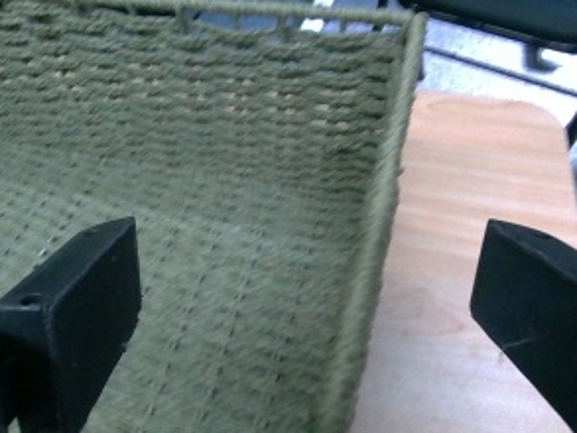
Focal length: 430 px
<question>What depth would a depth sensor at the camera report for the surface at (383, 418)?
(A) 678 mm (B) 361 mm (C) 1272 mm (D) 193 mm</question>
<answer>(D)</answer>
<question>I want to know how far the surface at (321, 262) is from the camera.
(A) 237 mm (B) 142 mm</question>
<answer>(A)</answer>
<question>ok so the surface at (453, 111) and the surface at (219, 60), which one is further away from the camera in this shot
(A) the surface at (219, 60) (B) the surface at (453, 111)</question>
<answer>(B)</answer>
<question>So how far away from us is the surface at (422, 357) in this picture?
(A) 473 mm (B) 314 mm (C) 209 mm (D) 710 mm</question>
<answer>(C)</answer>
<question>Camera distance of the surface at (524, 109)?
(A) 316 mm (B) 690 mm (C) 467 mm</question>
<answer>(A)</answer>
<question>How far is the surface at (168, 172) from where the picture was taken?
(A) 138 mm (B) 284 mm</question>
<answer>(B)</answer>
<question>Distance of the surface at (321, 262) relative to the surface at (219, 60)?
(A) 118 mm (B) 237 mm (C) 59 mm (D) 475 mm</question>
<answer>(A)</answer>
